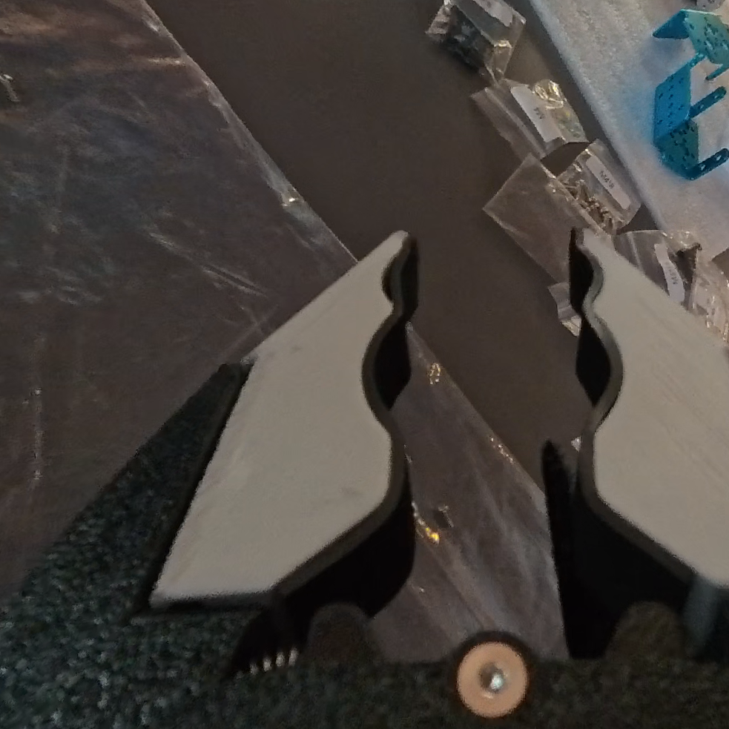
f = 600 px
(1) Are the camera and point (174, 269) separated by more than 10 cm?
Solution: Yep
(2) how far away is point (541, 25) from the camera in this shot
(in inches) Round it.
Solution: Roughly 11 in
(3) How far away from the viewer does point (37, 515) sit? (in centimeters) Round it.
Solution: Roughly 15 cm
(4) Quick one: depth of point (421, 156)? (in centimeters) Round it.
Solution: Roughly 22 cm
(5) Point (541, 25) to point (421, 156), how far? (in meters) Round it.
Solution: Roughly 0.13 m
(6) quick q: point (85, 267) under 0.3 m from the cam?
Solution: Yep
